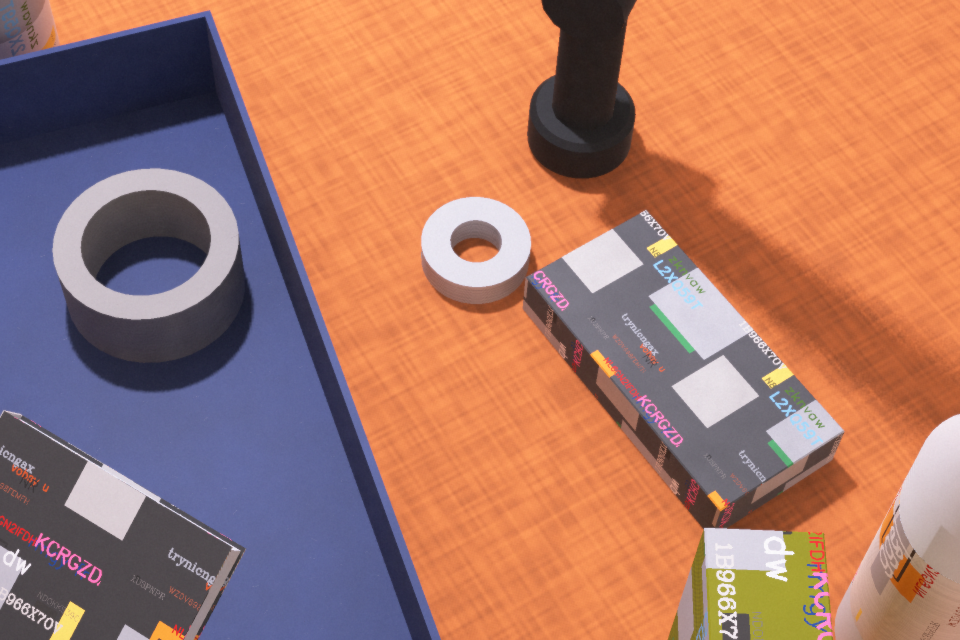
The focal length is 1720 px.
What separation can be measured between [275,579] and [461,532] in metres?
0.108

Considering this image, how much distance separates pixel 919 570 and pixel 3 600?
1.420 ft

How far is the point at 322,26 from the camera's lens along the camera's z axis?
1.177m

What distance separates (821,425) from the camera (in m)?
0.980

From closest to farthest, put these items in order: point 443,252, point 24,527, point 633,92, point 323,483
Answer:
point 24,527, point 323,483, point 443,252, point 633,92

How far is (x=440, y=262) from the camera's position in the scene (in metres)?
1.052

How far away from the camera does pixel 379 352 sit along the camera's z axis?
1039 millimetres

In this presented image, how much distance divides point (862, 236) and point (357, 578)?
0.394m

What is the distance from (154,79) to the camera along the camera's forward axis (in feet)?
3.640

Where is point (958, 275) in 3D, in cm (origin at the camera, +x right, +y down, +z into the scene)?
(30.1, -2.8, 108.3)

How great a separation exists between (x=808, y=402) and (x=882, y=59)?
1.007 ft

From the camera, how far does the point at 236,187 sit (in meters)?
1.097

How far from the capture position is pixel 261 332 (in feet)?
3.412

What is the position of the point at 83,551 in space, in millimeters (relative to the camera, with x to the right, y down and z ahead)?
(-185, 108, 802)

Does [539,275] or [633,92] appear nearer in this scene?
[539,275]

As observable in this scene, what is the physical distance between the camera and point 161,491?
0.981 meters

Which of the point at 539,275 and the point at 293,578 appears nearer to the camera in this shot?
the point at 293,578
